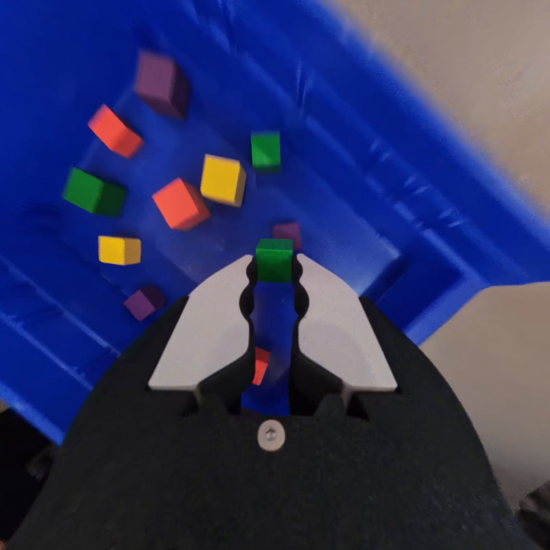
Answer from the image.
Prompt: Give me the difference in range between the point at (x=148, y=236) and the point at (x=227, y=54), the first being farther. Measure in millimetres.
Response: ~65 mm.

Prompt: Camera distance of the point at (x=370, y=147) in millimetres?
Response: ~111 mm.

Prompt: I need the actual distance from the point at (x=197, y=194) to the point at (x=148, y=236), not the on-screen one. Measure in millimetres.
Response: ~59 mm.

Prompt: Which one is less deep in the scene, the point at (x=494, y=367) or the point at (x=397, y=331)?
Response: The point at (x=397, y=331).

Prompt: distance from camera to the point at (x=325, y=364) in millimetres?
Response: ~67 mm.

